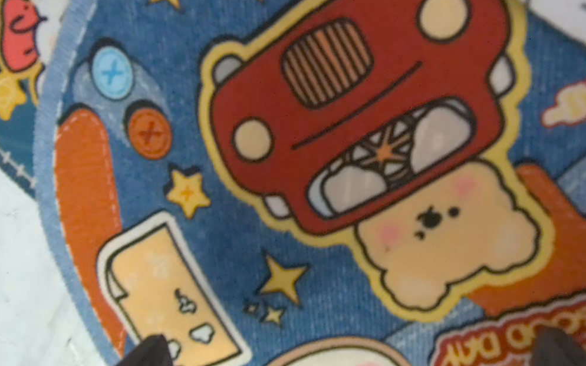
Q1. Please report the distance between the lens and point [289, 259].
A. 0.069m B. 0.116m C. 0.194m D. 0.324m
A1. B

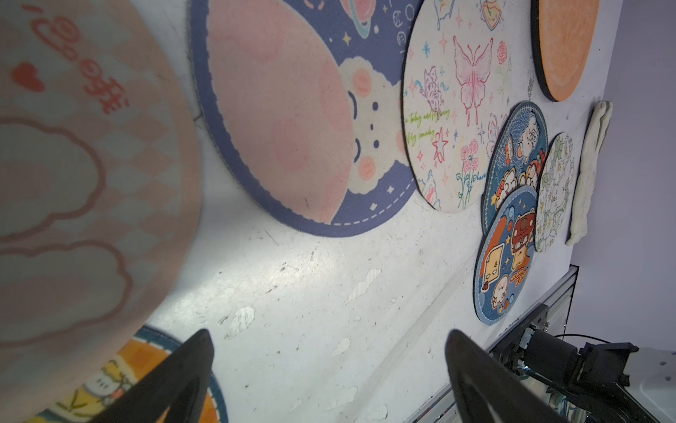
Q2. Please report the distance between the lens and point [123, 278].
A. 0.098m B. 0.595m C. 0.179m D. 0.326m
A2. A

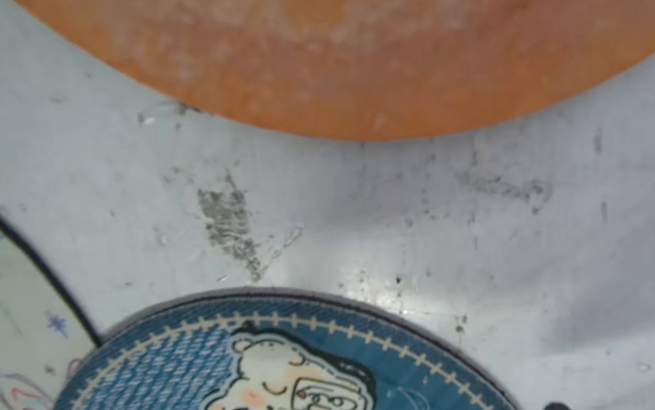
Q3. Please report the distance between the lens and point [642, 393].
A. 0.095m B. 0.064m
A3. A

